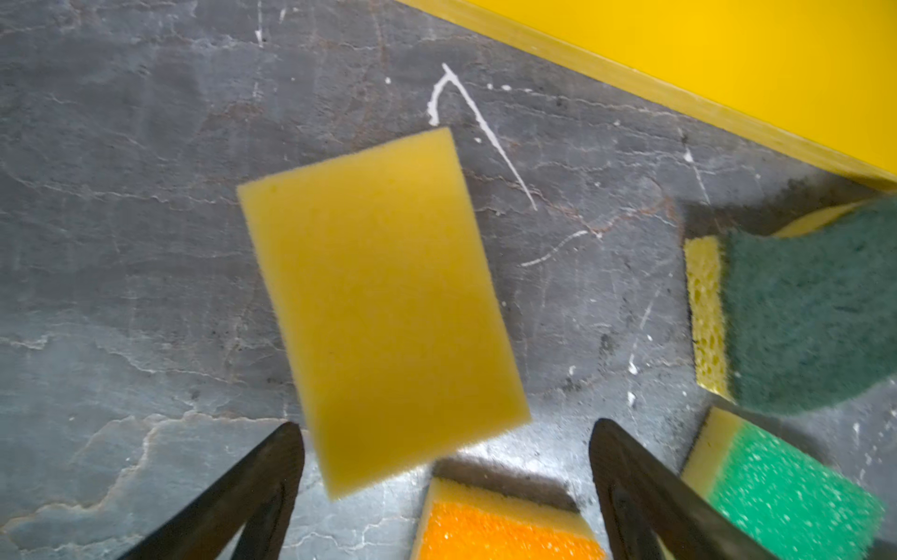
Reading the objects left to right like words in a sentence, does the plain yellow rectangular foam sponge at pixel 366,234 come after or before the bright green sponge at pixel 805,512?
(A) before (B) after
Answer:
A
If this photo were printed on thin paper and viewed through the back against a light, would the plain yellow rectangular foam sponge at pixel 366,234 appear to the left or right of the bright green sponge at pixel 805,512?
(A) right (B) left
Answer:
A
